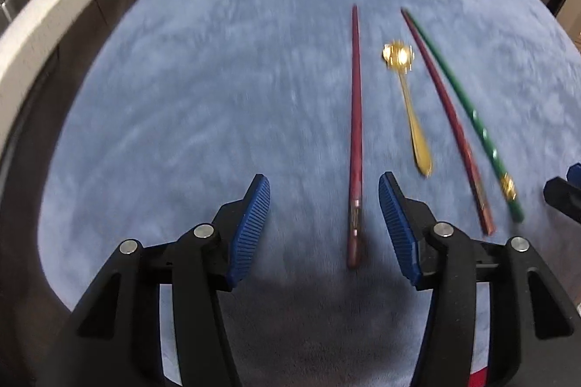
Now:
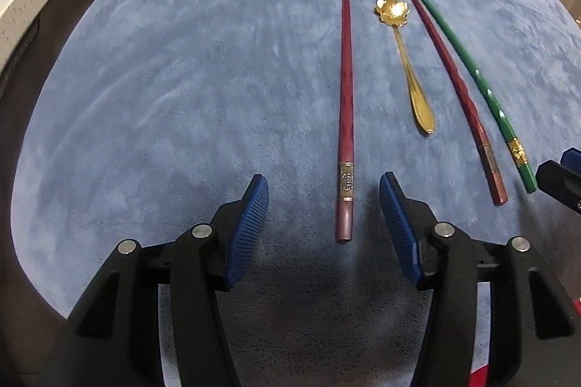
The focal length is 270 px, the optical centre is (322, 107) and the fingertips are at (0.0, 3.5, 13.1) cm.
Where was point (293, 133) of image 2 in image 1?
[310, 176]
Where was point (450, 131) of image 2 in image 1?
[446, 171]
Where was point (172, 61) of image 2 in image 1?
[197, 104]
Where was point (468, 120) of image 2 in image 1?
[463, 160]
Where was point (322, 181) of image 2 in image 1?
[335, 217]
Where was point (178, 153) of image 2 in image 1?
[208, 191]
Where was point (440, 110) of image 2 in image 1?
[438, 152]
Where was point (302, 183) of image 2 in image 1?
[318, 219]
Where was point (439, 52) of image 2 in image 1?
[440, 96]
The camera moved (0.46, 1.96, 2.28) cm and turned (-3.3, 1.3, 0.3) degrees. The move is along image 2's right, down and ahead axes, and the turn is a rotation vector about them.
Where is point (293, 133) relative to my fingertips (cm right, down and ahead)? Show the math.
In image 1: (310, 176)
Lens distortion: small
Without the rotation = (310, 176) rotated by (3.3, -1.3, -0.3) degrees = (304, 160)
Shift in y = 160 - 133 = 27 px
Pixels from centre = 160 - 107 = 53 px
Depth = (focal length * move down - pixels from centre * move ahead) / shift = (270 * 1.96 - 53 * 2.28) / 27 = (529.2 - 120.84) / 27 = 408.36 / 27 = 15.1 cm
Right of the camera = (x - centre x) * depth / focal length = (293 - 322) * 15.1 / 270 = -1.6 cm
Down from the camera = (y - centre y) * depth / focal length = (133 - 107) * 15.1 / 270 = 1.5 cm
Offset = (right, down, depth) - fingertips = (-1.6, 1.5, 15.1) - (0.0, 3.5, 13.1) = (-1.6, -2.0, 2.0) cm
Between the fingers? no
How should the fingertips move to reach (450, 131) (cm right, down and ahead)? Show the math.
In image 1: (446, 171)
Lens distortion: too large to triangulate
Depth by eye ≈ 15.4 cm
Right of the camera ≈ 7.9 cm
Down from the camera ≈ 1.5 cm
Offset = (right, down, depth) - fingertips = (7.9, 1.5, 15.4) - (0.0, 3.5, 13.1) = (7.9, -2.0, 2.3) cm
Between the fingers? no
